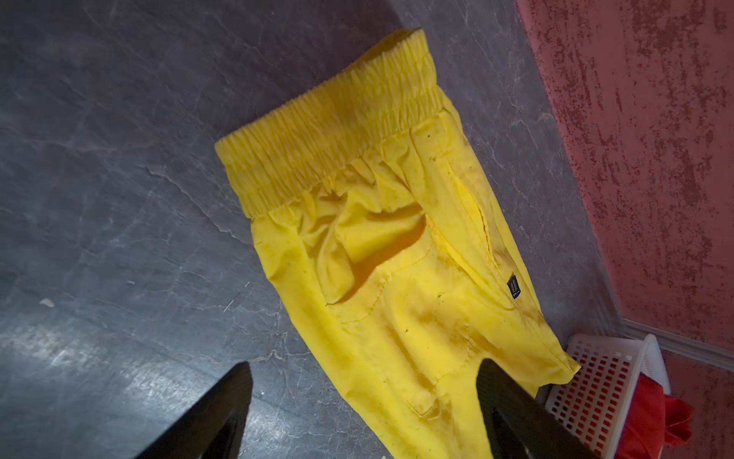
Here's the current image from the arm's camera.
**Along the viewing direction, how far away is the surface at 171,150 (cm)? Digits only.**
16.0

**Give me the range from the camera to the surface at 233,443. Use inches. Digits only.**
3.2

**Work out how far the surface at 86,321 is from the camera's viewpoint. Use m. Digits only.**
0.147

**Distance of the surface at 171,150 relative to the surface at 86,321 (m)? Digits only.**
0.104

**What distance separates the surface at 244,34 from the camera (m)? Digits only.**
0.173

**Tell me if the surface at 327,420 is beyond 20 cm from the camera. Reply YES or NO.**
YES

